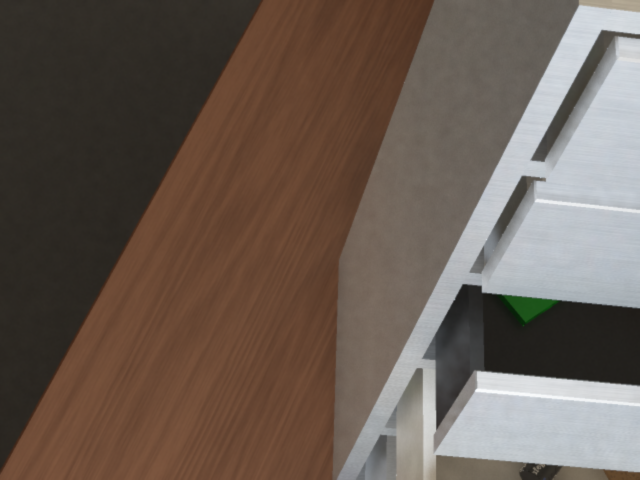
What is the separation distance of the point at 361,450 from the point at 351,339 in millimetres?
92

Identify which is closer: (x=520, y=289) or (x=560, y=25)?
(x=560, y=25)

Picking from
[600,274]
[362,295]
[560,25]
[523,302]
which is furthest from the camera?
[362,295]

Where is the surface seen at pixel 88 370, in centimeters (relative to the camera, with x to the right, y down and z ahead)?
(-17.6, 9.9, 112.2)

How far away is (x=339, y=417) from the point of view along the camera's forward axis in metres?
1.108

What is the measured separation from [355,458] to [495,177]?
0.398m

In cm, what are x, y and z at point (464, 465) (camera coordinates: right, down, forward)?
(9.7, 15.1, 98.9)

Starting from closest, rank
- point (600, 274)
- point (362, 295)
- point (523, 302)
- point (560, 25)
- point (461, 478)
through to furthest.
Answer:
point (560, 25)
point (600, 274)
point (523, 302)
point (461, 478)
point (362, 295)

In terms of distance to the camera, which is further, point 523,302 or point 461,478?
point 461,478

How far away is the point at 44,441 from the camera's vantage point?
1.091 metres

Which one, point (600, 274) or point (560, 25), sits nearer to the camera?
point (560, 25)

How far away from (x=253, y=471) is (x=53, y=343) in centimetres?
91.6

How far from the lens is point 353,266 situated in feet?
3.662

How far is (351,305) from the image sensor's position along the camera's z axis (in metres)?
1.106

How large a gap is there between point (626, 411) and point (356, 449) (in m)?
0.281

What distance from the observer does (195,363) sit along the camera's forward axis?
1.138 m

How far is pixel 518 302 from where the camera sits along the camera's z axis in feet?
2.991

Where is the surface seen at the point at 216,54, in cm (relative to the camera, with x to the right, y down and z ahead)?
(-15.6, -27.9, 222.5)

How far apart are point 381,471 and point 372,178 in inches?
8.24

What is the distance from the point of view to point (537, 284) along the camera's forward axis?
30.49 inches

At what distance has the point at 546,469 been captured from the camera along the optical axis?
0.974m

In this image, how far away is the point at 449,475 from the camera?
98.4 centimetres

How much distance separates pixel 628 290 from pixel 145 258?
49.8 centimetres
